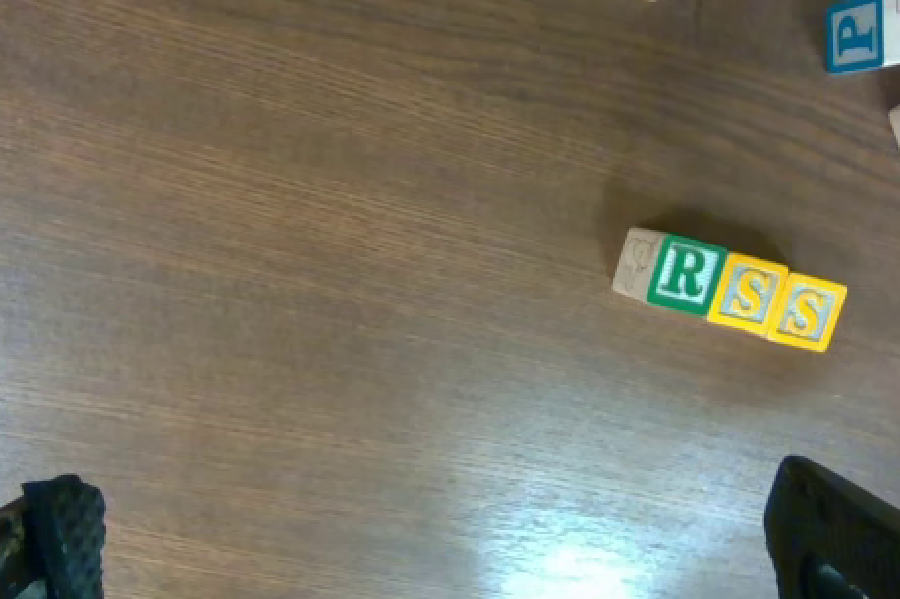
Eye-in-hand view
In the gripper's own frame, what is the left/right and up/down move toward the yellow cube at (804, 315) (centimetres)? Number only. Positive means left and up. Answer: (-16.8, -5.9)
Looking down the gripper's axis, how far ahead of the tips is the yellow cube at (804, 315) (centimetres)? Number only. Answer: 16.8
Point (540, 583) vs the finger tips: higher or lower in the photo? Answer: lower
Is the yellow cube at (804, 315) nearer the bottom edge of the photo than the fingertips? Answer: no
